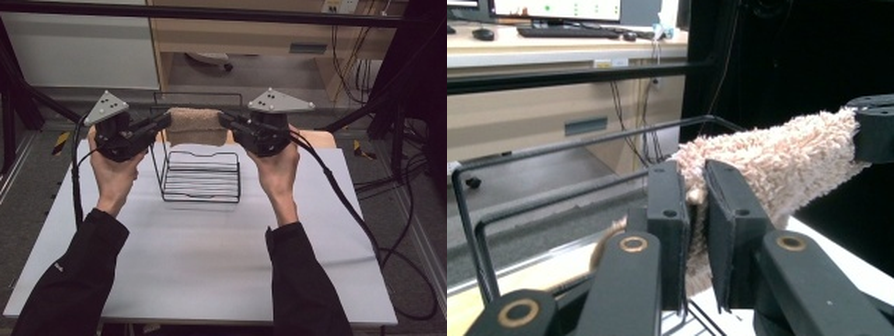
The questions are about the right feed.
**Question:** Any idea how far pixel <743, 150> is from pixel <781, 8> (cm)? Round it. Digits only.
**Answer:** 140

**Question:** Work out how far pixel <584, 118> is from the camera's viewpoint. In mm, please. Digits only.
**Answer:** 1490

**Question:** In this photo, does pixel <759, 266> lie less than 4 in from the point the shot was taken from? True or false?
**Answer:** true

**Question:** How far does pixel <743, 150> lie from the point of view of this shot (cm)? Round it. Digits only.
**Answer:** 11

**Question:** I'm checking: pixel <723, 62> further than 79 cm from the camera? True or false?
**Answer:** true

